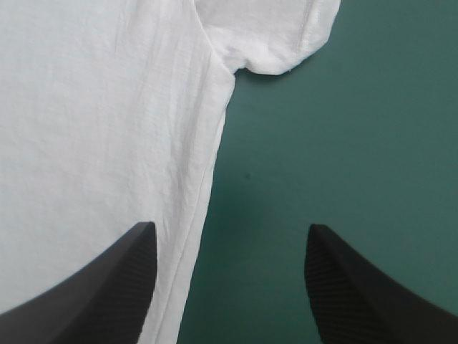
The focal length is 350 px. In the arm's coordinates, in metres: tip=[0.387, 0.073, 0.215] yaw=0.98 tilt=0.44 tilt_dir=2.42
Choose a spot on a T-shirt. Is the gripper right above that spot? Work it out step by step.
T-shirt: at (117, 87)
Going straight down, the gripper lands at: (218, 214)
Error right in the image ≈ -0.072 m
Error up in the image ≈ 0.086 m
Image right, in the arm's axes = (cos(yaw), sin(yaw)) = (cos(0.98), sin(0.98)) = (0.557, 0.830)
Image up, in the arm's axes = (-sin(yaw), cos(yaw)) = (-0.830, 0.557)
Move = error right · image right + error up · image up = -0.072 · (0.557, 0.830) + 0.086 · (-0.830, 0.557) = (-0.111, -0.012) m
New position = tip + move = (0.387, 0.073) + (-0.111, -0.012) = (0.276, 0.061) m
Distance to move = √((-0.111)² + (-0.012)²) = 0.112 m
Lined up (within 0.02 m)? 0.112 ≥ 0.02, so no
